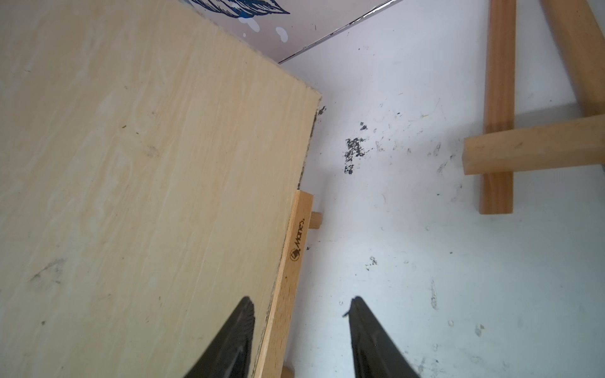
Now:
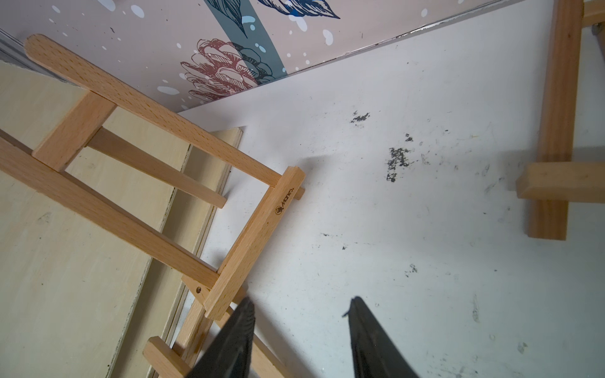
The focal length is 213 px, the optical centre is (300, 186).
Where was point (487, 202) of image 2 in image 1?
[440, 182]
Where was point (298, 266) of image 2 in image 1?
hidden
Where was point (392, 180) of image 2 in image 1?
[350, 171]
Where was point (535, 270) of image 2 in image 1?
[488, 248]
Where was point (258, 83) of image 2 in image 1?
hidden
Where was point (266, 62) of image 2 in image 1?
hidden
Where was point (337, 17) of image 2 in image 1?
[287, 12]
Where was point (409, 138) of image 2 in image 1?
[364, 126]
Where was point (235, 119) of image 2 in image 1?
hidden
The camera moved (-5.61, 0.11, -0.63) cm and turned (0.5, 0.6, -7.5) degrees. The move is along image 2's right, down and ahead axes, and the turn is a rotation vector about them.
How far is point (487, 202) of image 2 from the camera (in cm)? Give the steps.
Same point in image 1: (440, 182)
Lens distortion: small
With the camera's turn undone = (440, 182) rotated by (-0.5, -0.6, 7.5) degrees = (436, 202)
Disparity in x = 436 - 487 = -51 px
Pixels from centre = 436 - 300 = 136 px
Depth = (focal length · move right - pixels from centre · move ahead) / disparity = (213 · (-5.61) - 136 · (-0.63)) / (-51) = (-1194.93 - (-85.68)) / (-51) = -1109.25 / (-51) = 21.8 cm
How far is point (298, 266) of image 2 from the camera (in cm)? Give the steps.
Same point in image 1: hidden, so can't triangulate
Depth by eye ≈ 27.6 cm
